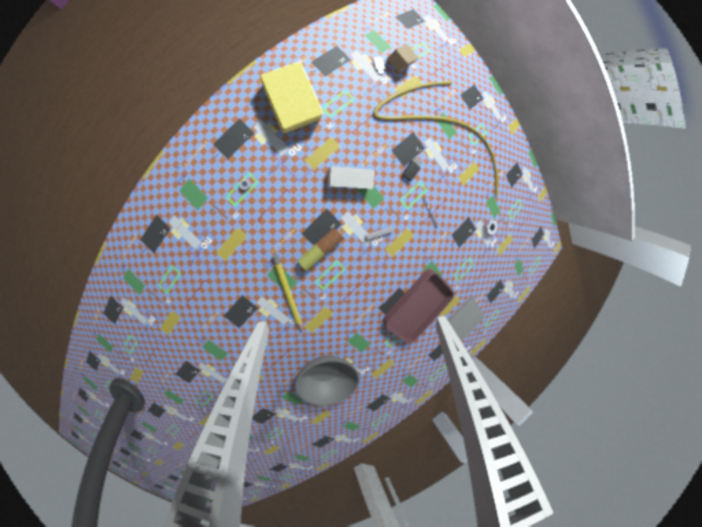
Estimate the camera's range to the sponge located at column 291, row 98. 26.0 cm.
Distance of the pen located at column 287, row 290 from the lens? 36.0 cm.
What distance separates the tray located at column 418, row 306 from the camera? 43.9 cm.
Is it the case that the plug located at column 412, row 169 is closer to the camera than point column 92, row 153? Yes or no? Yes.
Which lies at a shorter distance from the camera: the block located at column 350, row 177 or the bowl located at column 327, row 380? The block.
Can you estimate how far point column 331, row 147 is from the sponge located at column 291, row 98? 9.1 cm.
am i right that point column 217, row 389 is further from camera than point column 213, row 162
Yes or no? Yes.
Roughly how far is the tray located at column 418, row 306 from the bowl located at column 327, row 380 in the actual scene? 22.1 cm.
